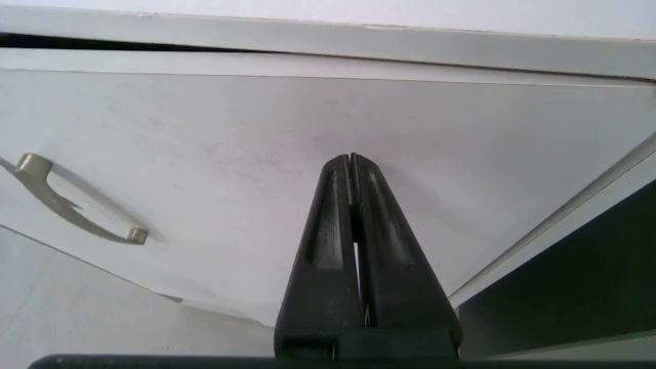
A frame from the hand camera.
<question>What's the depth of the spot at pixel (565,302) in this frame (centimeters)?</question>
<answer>about 46.5 cm</answer>
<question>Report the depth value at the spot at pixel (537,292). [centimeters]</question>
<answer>about 53.9 cm</answer>
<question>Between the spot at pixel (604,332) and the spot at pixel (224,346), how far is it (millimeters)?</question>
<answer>about 830 mm</answer>
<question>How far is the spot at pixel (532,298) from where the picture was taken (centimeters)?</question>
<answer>about 55.2 cm</answer>
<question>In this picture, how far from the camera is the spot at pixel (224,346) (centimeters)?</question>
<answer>about 89.8 cm</answer>
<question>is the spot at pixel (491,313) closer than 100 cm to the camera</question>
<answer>yes</answer>
